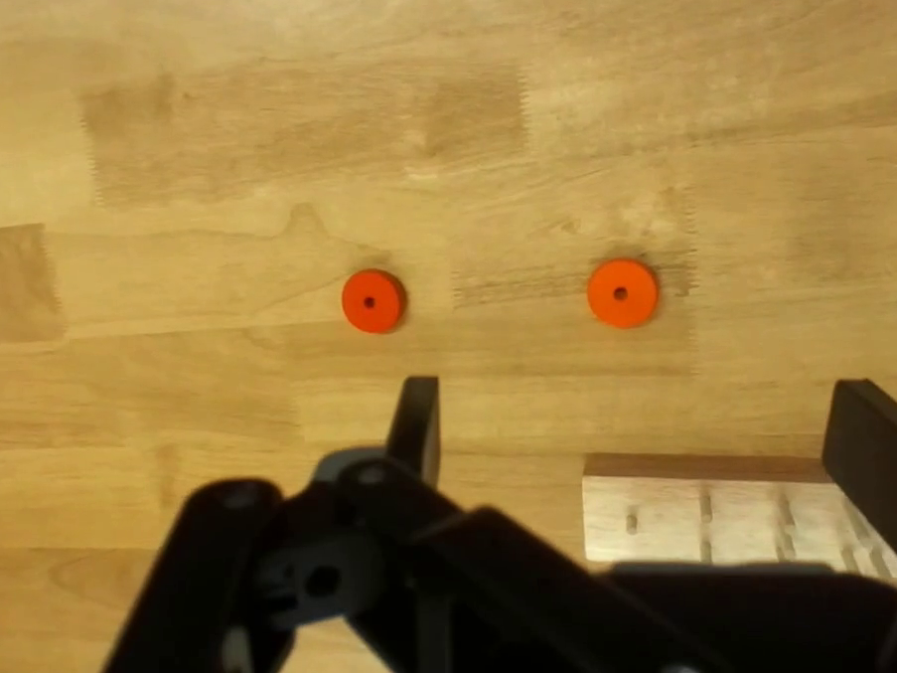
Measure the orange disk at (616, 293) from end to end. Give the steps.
Physical size ≈ 3.7 cm
Endpoints: (587, 293), (658, 293)
Apparent size = 658 - 587 = 71 px
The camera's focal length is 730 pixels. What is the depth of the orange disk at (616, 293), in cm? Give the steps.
Distance = focal length × physical size / apparent size = 730 × 3.7 / 71 = 38.0 cm
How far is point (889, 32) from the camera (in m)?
0.34
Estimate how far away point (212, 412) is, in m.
0.47
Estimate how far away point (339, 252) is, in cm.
42.4
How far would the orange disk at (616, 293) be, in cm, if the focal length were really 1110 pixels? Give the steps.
Distance = focal length × physical size / apparent size = 1110 × 3.7 / 71 = 57.8 cm
